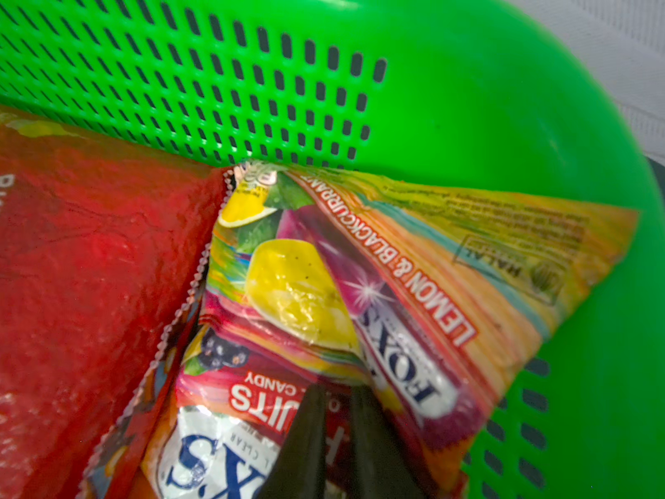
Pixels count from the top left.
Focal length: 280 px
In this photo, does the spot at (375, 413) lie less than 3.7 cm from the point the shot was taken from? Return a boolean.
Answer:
false
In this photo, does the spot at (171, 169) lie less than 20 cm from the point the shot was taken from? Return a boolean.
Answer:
true
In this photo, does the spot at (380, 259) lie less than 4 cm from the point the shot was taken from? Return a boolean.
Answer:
false
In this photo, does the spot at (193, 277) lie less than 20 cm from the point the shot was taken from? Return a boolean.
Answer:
true
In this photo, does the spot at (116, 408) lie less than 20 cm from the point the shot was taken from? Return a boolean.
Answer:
true
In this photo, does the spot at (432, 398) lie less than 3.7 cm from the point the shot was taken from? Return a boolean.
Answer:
false
